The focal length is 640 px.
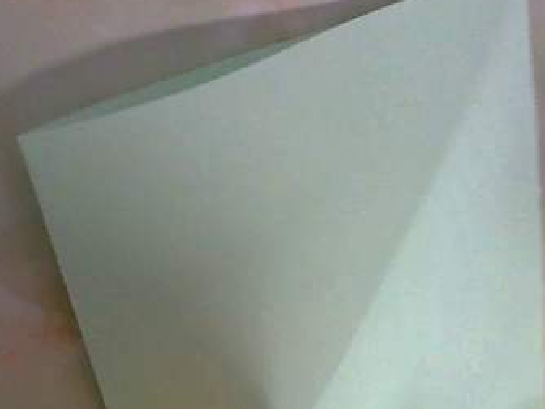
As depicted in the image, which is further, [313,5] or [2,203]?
[313,5]

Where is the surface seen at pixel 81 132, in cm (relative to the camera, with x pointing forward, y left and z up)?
(6.7, 2.0, 0.7)

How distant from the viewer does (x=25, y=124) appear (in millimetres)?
63

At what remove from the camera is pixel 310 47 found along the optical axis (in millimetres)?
87

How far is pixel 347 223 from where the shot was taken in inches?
3.82

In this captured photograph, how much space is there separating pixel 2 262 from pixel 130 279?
0.049ft

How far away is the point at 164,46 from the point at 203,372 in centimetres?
4.1

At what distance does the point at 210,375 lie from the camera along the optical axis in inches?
3.28

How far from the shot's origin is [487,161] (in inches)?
4.79

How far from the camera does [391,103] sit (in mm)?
100

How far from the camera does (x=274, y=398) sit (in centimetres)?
9.2

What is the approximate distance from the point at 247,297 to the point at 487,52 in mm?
66

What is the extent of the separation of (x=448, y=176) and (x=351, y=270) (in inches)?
1.11

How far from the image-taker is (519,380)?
146 mm

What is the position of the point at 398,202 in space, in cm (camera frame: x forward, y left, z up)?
(10.5, -2.1, 0.0)

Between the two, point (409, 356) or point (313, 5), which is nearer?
point (313, 5)

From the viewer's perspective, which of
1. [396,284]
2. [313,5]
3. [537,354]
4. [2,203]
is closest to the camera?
[2,203]

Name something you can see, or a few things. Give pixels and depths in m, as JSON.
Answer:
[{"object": "paper", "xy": [291, 257], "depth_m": 0.090}]
